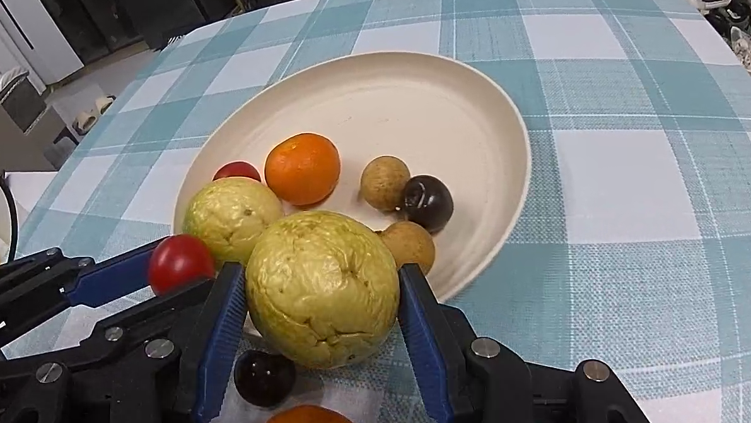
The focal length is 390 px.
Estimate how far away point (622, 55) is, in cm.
22.3
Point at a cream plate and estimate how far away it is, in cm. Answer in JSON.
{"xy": [423, 109], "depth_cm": 24.7}
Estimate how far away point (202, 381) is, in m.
0.070
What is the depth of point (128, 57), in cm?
242.4
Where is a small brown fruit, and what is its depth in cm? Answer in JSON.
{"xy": [384, 177], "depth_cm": 19.3}
